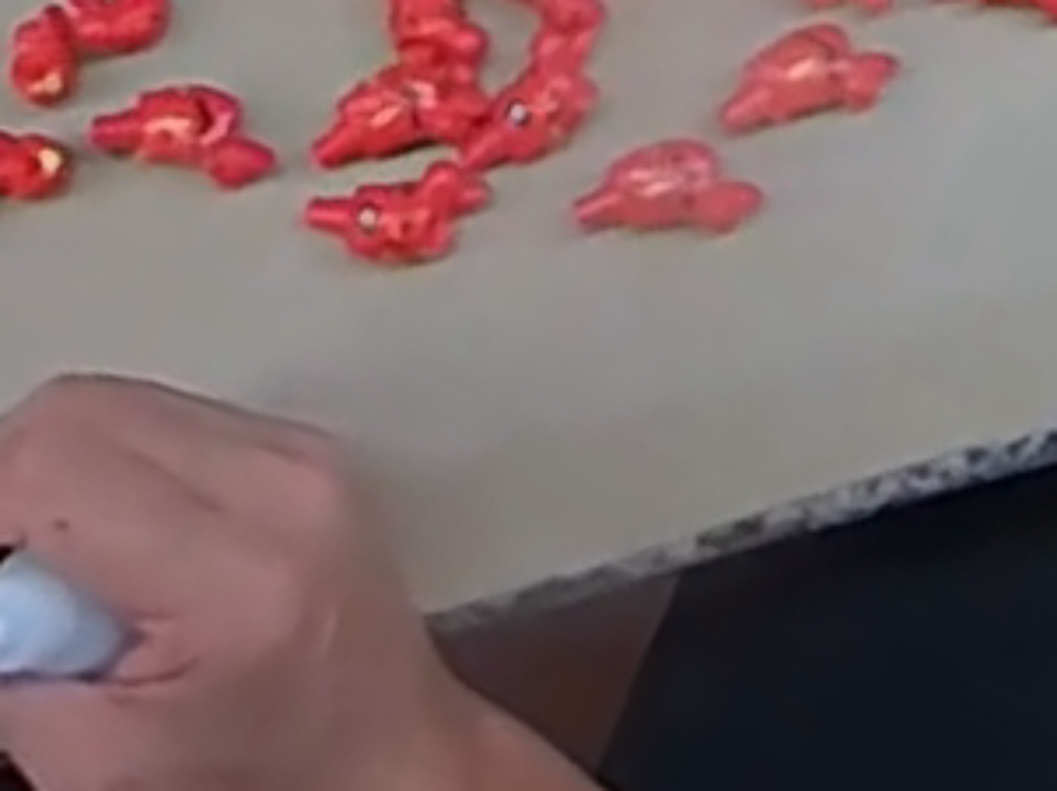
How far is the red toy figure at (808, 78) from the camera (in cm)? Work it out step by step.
Opposite edges: (724, 102), (899, 68)
Actual size ≈ 3.9 cm
Size in pixels = √((899 - 724)² + (102 - 68)²) = 178 px
Focal length ≈ 2140 px
Depth = focal length · actual size / size in pixels = 2140 · 3.9 / 178 = 46.9 cm
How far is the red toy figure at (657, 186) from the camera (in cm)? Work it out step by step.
Opposite edges: (575, 201), (761, 205)
Actual size ≈ 4.0 cm
Size in pixels = √((761 - 575)² + (205 - 201)²) = 186 px
Depth = focal length · actual size / size in pixels = 2140 · 4.0 / 186 = 46.0 cm
